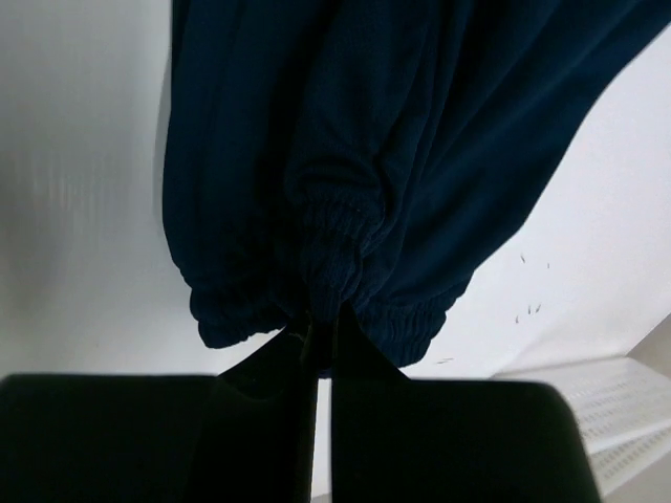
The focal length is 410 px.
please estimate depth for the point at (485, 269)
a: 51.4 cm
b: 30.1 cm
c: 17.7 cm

b

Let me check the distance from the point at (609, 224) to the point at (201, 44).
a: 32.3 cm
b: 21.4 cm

a

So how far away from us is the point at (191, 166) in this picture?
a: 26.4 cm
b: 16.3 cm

b

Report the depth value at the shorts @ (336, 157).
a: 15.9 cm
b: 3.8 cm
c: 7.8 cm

a

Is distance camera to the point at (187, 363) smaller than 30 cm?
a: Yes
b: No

a

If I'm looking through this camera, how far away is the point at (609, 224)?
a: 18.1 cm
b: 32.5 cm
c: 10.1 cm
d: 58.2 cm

b

